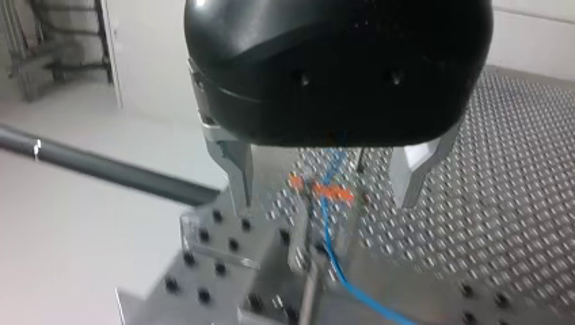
nearest to cam (pixel 21,278|the orange clip @ 332,194): orange clip @ 332,194
pixel 469,293 distance to camera (centimetres): 37
pixel 25,54 distance to camera (centimetres): 184
real distance the orange clip @ 332,194 to pixel 21,278 (centimetres): 110
pixel 117,276 z distance from camera (centimetres): 120
pixel 31,282 depth (from camera) (centimetres): 115
camera depth of pixel 153,253 (centimetres): 128
pixel 360,263 camera range (centimetres): 39
